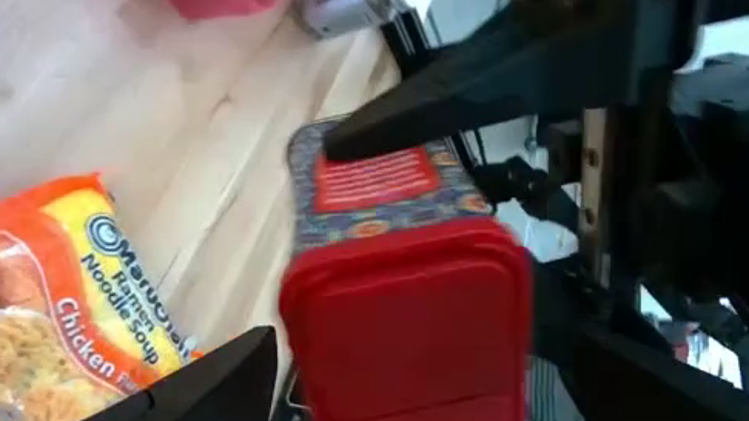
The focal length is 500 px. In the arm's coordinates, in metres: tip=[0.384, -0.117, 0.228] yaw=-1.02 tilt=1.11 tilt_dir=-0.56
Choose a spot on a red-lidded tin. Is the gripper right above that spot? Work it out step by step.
Red-lidded tin: at (404, 293)
Spot straight below the gripper: (426, 344)
Offset right in the image ≈ -0.017 m
Offset up in the image ≈ 0.011 m
Image right, in the arm's axes = (cos(yaw), sin(yaw)) = (cos(-1.02), sin(-1.02)) = (0.523, -0.852)
Image up, in the arm's axes = (-sin(yaw), cos(yaw)) = (0.852, 0.523)
Move = offset right * image right + offset up * image up = -0.017 * (0.523, -0.852) + 0.011 * (0.852, 0.523) = (0.000, 0.020) m
Target = tip + move = (0.384, -0.117) + (0.000, 0.020) = (0.384, -0.097) m
Length of the move = sqrt(0.000^2 + 0.020^2) = 0.02000 m
Lined up (within 0.02 m)? 0.02000 >= 0.02, so no
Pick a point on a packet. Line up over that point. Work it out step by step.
Packet: at (25, 312)
Spot straight below the gripper: (426, 344)
Offset right in the image ≈ 0.018 m (measured in the arm's xy plane; from this camera angle, the point appears left of the landing spot)
Offset up in the image ≈ 0.002 m
Image right, in the arm's axes = (cos(yaw), sin(yaw)) = (cos(-1.02), sin(-1.02)) = (0.523, -0.852)
Image up, in the arm's axes = (-sin(yaw), cos(yaw)) = (0.852, 0.523)
Move = offset right * image right + offset up * image up = 0.018 * (0.523, -0.852) + 0.002 * (0.852, 0.523) = (0.011, -0.014) m
Target = tip + move = (0.384, -0.117) + (0.011, -0.014) = (0.395, -0.131) m
Length of the move = sqrt(0.011^2 + (-0.014)^2) = 0.018 m
Already lined up (within 0.02 m)? 0.018 < 0.02, so yes
